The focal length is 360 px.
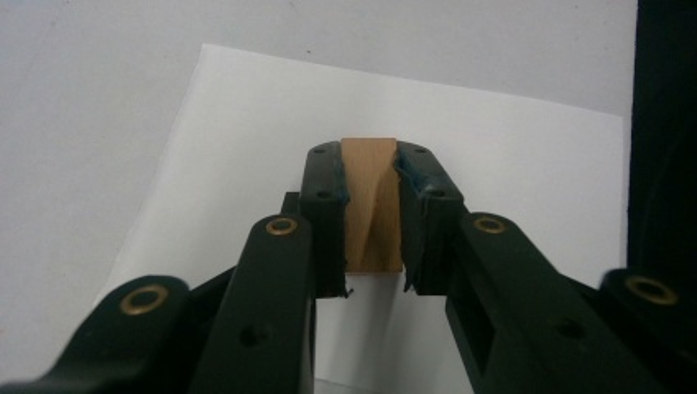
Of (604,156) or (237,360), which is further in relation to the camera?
(604,156)

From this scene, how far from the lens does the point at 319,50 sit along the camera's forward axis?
0.423 feet

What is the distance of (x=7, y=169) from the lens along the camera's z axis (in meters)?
0.12

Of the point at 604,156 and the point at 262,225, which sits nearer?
the point at 262,225

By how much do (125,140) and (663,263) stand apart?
178mm

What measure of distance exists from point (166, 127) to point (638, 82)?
0.16 m

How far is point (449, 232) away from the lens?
83mm

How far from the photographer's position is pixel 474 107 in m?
0.12

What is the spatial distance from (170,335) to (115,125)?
100mm

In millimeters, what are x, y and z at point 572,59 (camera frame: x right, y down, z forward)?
(79, -49, 125)

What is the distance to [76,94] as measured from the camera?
12.8 cm

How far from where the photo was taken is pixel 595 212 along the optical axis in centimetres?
11.2

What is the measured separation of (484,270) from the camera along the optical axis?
6.6 centimetres

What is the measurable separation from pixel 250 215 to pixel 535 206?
91 mm

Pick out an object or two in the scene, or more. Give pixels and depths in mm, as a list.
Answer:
- wooden block (370,201): 101 mm

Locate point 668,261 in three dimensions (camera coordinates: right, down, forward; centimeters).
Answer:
(9.7, 2.0, 10.7)

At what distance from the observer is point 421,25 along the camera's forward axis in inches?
5.12

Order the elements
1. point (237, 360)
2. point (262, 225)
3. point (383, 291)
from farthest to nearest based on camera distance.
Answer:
point (383, 291), point (262, 225), point (237, 360)
